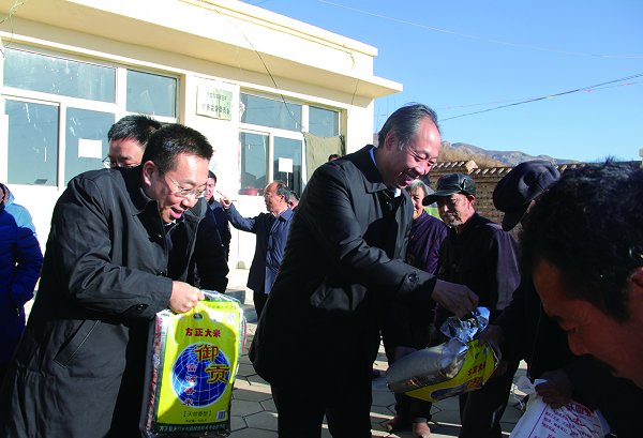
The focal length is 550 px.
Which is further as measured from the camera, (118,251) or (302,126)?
(302,126)

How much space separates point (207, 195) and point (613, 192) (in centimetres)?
471

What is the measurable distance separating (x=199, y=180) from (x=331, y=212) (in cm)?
53

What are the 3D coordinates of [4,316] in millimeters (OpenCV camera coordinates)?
(-1644, 506, 2875)

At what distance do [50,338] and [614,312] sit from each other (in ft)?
5.51

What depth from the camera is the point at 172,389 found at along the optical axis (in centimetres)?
195

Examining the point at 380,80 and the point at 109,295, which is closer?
the point at 109,295

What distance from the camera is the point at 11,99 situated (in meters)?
7.23

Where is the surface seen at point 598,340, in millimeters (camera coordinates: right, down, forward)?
(506, 221, 1011)

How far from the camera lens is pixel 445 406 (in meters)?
4.62

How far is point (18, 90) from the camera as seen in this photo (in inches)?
286

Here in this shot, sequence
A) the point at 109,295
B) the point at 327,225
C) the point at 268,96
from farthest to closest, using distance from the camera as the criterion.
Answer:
1. the point at 268,96
2. the point at 327,225
3. the point at 109,295

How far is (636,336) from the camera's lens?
0.96 meters

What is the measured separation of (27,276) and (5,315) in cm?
23

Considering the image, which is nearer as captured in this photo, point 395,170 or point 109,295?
point 109,295

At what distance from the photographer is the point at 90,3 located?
7141 millimetres

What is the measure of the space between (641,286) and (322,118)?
10168 mm

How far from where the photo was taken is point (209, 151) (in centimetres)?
219

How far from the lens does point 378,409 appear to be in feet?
14.8

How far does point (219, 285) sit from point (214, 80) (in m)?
7.03

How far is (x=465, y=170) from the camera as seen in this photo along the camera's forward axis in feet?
42.2

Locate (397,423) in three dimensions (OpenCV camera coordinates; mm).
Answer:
(548, 1486, 4020)

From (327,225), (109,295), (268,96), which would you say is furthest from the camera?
(268,96)
